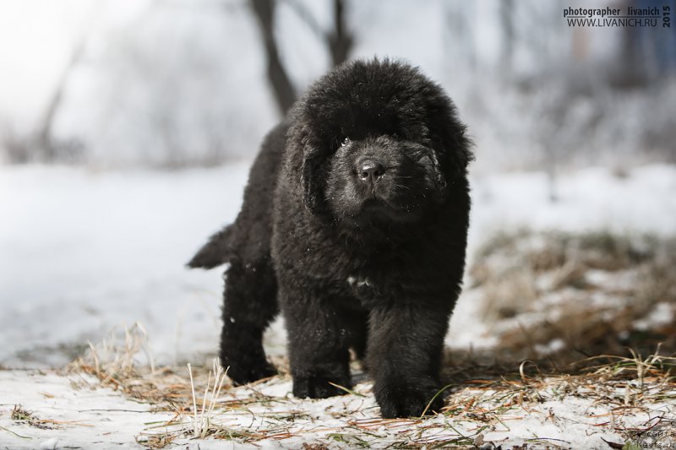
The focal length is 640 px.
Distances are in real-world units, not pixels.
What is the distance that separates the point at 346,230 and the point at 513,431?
1.14m

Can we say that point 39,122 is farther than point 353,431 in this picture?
Yes

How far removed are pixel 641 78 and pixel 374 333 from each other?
1064 cm

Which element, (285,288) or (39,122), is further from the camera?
(39,122)

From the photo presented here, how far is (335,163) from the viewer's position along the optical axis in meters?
2.99

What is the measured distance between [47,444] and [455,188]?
2.06 meters

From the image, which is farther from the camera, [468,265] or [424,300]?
[468,265]

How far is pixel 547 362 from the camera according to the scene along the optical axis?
4148mm

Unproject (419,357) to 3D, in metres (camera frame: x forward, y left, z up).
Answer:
(2.96, -0.38, -0.62)

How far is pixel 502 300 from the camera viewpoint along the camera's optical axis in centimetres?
687

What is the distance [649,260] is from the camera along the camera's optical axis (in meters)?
8.29

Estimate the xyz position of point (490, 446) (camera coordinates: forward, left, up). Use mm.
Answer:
(2381, -572, -830)

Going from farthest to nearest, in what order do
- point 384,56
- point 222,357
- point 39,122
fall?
point 39,122
point 222,357
point 384,56

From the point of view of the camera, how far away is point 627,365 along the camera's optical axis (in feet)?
11.5

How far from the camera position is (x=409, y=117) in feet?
9.60

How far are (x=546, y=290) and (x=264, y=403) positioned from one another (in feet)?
17.1

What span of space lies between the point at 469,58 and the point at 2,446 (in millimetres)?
10903

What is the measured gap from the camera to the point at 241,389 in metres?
3.57

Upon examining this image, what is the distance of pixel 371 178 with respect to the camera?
9.27ft

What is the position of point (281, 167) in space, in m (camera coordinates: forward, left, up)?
(3.50, 0.31, 0.32)

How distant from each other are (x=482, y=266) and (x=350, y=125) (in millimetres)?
5466

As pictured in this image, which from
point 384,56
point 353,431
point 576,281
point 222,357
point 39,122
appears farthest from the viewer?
point 39,122

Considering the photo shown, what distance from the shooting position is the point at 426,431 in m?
2.58
